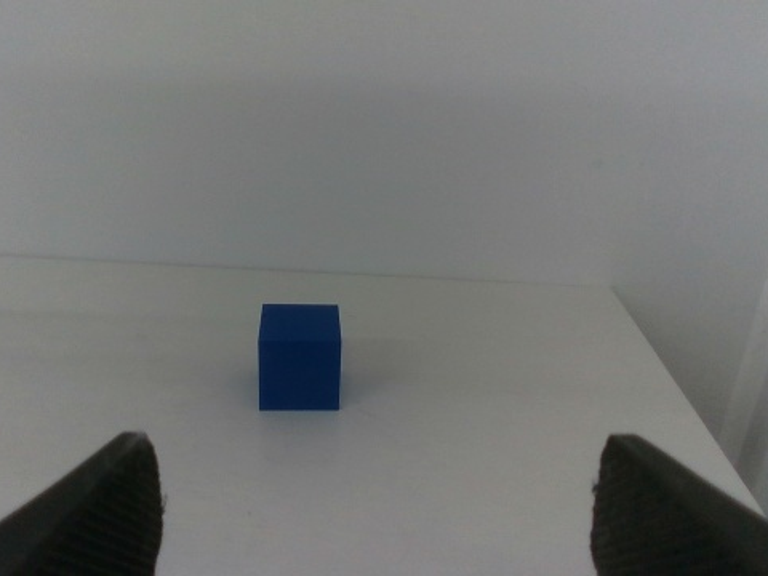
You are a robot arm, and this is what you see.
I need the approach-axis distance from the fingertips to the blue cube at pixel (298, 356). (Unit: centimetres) I'd say 29.4 cm.
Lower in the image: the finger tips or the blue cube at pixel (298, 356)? The finger tips are lower in the image.
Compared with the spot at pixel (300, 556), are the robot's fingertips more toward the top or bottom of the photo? The robot's fingertips are nearer the top of the photo than the spot at pixel (300, 556).
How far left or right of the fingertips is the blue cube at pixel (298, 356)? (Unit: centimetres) 3.3 cm left, roughly.
